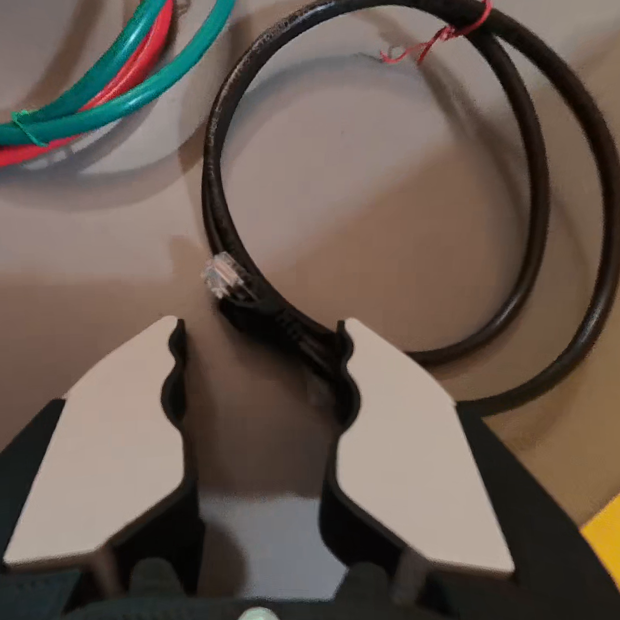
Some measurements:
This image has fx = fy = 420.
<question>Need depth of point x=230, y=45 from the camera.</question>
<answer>Close to 178 mm.</answer>
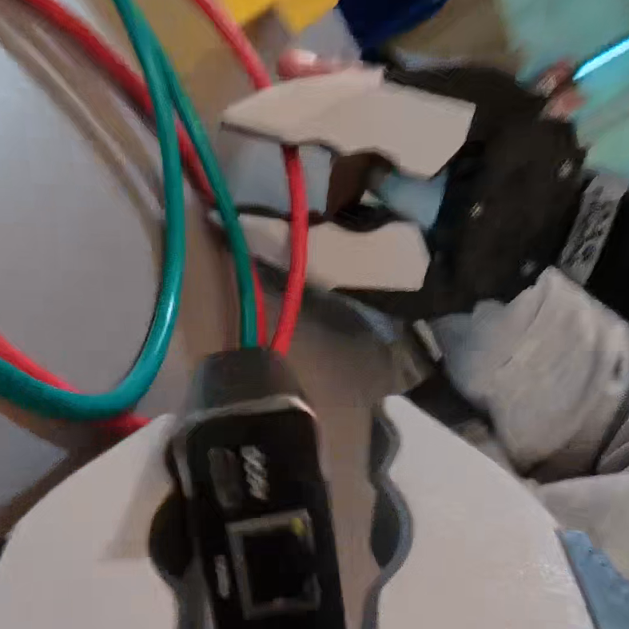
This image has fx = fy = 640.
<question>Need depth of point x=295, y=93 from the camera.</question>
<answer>Close to 241 mm.</answer>
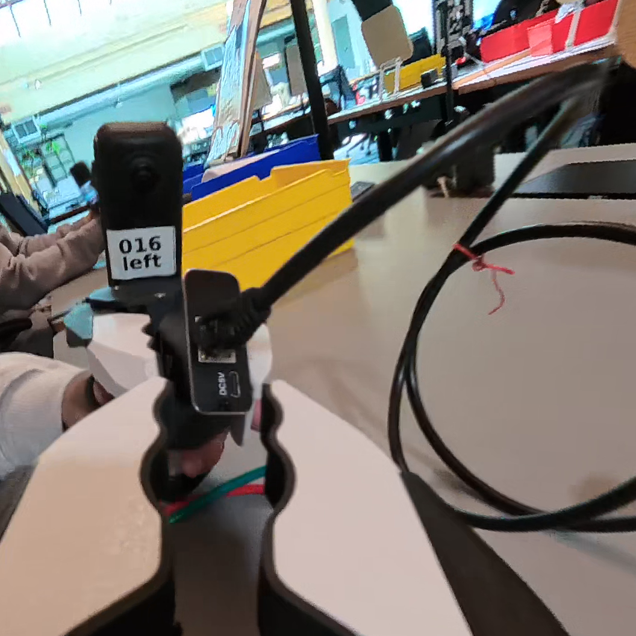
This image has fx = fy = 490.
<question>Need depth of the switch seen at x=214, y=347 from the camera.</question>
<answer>Close to 155 mm.</answer>
